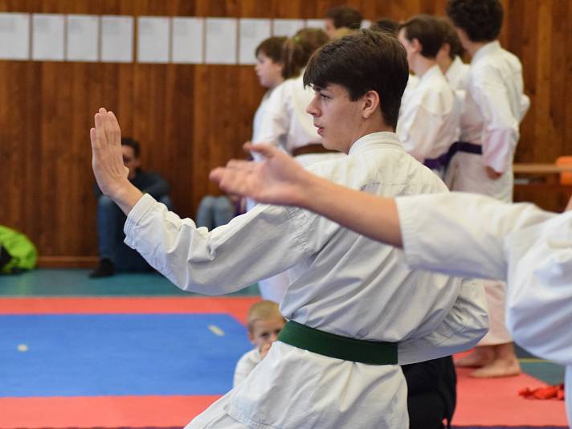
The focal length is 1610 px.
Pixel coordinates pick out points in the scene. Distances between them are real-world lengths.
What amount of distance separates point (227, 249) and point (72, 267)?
38.1 ft

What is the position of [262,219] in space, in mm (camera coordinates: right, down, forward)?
(-56, 12, 3771)

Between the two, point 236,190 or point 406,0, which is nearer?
point 236,190

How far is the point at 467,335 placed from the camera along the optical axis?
4189 millimetres

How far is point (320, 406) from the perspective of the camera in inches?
148

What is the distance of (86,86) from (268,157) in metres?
12.5

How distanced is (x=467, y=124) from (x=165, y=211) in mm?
5853

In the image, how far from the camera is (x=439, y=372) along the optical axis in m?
5.61

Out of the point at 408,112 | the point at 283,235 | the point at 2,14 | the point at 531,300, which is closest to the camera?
the point at 531,300

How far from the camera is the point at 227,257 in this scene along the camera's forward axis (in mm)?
3821

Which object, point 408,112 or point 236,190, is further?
point 408,112

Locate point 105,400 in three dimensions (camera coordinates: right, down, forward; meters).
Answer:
(-0.88, 0.91, 7.88)

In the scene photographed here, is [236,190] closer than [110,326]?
Yes

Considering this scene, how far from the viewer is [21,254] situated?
14.5 meters

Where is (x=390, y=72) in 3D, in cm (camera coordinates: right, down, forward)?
(27, -36, 411)

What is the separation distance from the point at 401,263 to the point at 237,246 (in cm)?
40

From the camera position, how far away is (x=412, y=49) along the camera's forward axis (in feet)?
30.6

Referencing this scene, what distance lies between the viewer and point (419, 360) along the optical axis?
163 inches

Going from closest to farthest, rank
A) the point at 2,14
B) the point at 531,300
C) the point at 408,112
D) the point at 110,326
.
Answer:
1. the point at 531,300
2. the point at 408,112
3. the point at 110,326
4. the point at 2,14

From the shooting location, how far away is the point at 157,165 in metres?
15.3

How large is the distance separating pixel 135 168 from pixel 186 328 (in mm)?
4017

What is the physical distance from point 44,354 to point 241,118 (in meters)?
6.28

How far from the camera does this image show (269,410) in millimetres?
3793
